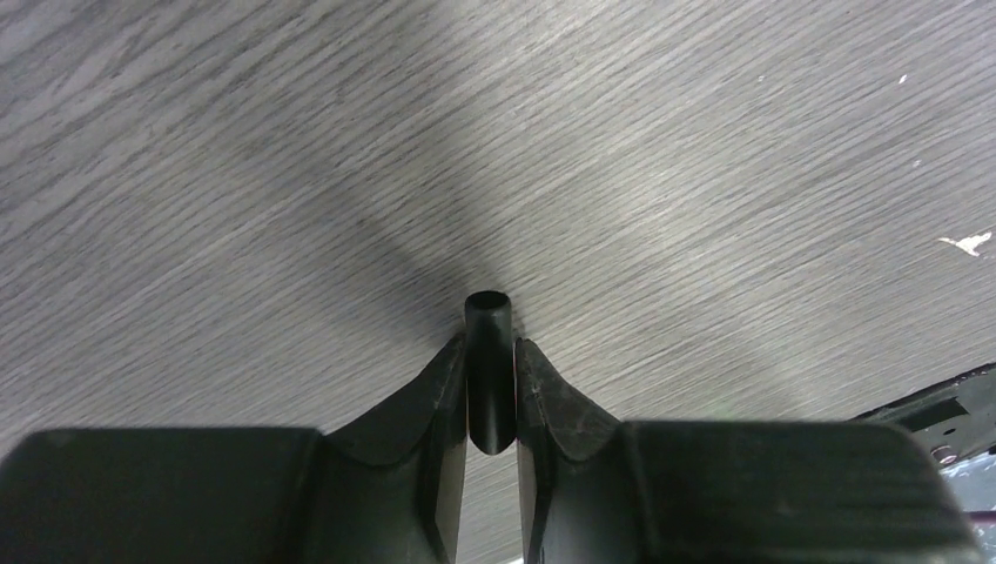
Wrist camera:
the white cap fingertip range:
not in view
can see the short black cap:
yes
